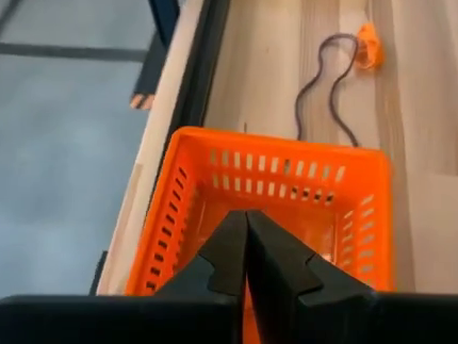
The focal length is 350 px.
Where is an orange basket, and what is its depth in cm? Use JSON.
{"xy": [278, 202], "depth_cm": 21.7}
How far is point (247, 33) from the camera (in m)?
0.29
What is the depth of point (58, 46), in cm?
156.1
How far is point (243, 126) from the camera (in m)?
0.25
